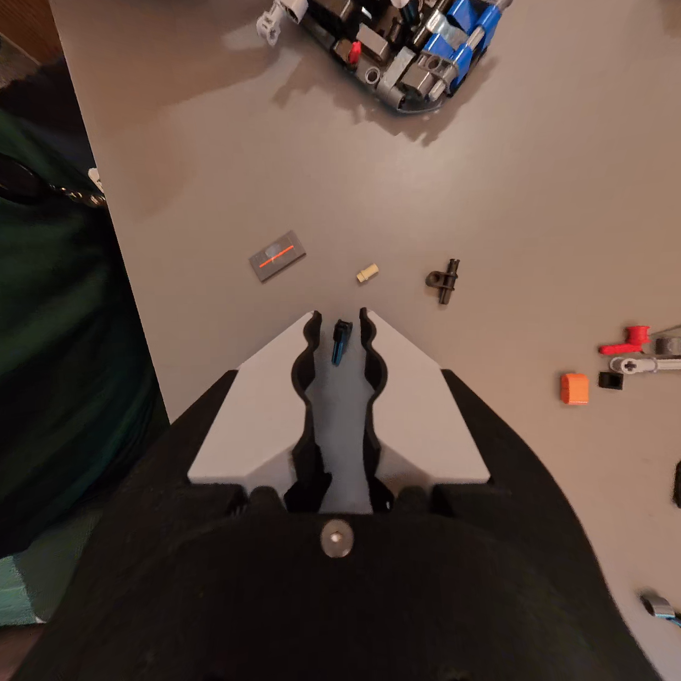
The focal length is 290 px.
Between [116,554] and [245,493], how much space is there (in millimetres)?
23

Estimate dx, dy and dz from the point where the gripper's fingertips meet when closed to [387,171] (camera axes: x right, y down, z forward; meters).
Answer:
(0.026, -0.079, 0.007)

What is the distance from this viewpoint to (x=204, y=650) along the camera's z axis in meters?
0.038

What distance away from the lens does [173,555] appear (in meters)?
0.047

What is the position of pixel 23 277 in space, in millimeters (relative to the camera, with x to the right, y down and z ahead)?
(-187, -37, 168)

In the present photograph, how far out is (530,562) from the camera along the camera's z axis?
50 millimetres

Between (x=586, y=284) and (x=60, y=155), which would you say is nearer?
(x=586, y=284)

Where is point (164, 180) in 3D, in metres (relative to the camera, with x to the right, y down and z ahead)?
(-0.114, -0.103, 0.184)

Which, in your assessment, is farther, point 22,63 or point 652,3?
point 22,63

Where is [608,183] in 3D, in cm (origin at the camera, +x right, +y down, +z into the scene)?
(13.1, -7.7, 14.0)

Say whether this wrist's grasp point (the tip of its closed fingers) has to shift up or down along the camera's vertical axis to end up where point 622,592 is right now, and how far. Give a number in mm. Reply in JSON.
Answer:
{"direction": "down", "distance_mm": 141}

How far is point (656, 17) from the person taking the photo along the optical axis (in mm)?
134

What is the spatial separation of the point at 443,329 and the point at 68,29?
31.7cm

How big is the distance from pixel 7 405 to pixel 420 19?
0.303 metres

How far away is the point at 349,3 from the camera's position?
0.428ft

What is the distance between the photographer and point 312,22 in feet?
0.508

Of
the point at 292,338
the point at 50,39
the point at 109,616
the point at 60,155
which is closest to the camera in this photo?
the point at 109,616

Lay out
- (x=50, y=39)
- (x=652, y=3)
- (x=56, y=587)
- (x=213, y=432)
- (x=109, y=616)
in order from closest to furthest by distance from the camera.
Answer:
(x=109, y=616) → (x=213, y=432) → (x=652, y=3) → (x=56, y=587) → (x=50, y=39)

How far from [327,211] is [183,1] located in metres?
0.163

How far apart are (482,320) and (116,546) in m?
0.161

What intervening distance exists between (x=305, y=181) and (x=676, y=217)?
0.185 meters

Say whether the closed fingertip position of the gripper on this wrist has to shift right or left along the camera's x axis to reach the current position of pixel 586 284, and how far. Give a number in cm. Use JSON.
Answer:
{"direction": "right", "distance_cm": 12.2}

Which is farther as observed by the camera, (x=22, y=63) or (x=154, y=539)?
(x=22, y=63)

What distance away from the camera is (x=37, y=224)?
17.9cm

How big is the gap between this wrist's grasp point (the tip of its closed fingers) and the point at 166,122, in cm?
17.0

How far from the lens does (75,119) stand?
27.2 cm

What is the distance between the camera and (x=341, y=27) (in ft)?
0.454
